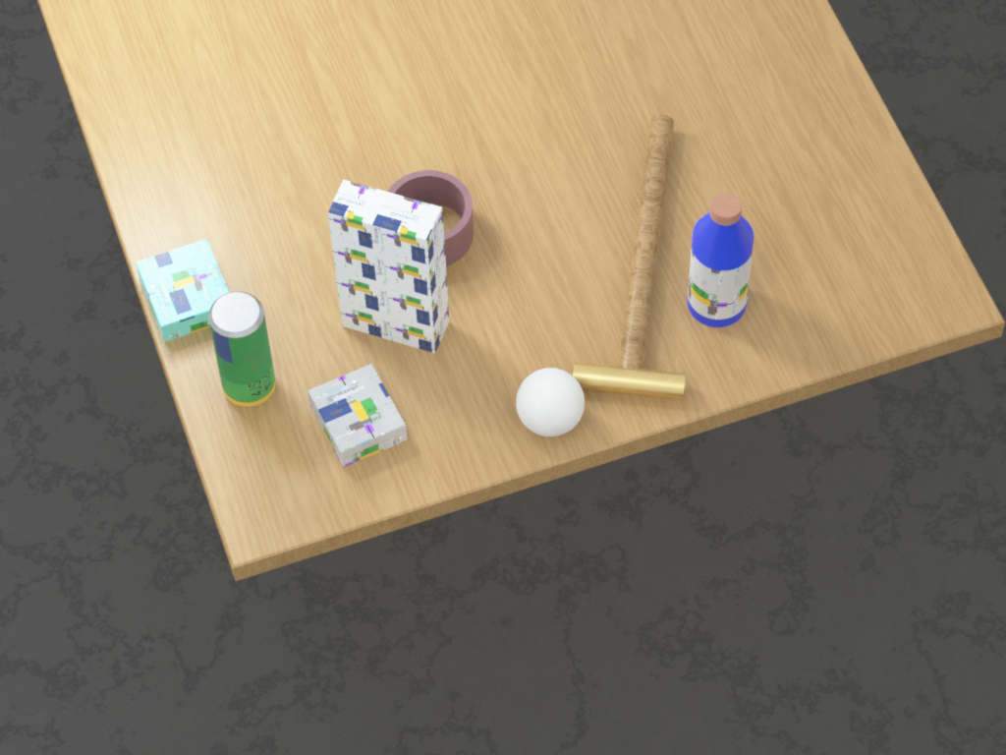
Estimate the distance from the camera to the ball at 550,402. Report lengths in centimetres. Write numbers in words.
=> Two hundred fifty-two centimetres
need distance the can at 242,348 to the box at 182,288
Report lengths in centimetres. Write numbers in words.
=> Seventeen centimetres
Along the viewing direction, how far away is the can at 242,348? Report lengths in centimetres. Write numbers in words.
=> Two hundred fifty-one centimetres
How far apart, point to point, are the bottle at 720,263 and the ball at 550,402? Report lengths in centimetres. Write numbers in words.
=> Twenty-one centimetres
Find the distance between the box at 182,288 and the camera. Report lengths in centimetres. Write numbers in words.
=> Two hundred sixty-four centimetres
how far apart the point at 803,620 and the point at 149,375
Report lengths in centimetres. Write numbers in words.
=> Ninety-four centimetres
